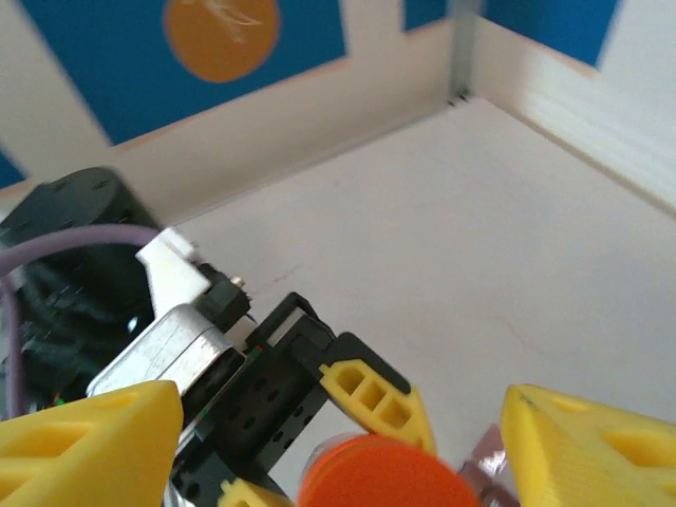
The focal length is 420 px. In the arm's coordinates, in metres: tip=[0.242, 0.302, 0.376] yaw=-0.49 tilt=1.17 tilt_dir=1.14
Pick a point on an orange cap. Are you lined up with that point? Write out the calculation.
Orange cap: at (374, 470)
Where the gripper would land if it went straight down: (351, 432)
Gap right in the picture ≈ 0.005 m
Gap up in the picture ≈ -0.010 m
Picture right, in the arm's axes = (cos(yaw), sin(yaw)) = (cos(-0.49), sin(-0.49)) = (0.882, -0.471)
Picture up, in the arm's axes = (-sin(yaw), cos(yaw)) = (0.471, 0.882)
Move = gap right · picture right + gap up · picture up = 0.005 · (0.882, -0.471) + (-0.010) · (0.471, 0.882) = (0.000, -0.011) m
Goal = tip + move = (0.242, 0.302) + (0.000, -0.011) = (0.242, 0.291) m
Length of the move = √(0.000² + (-0.011)²) = 0.011 m
Lined up (within 0.02 m)? 0.011 < 0.02, so yes
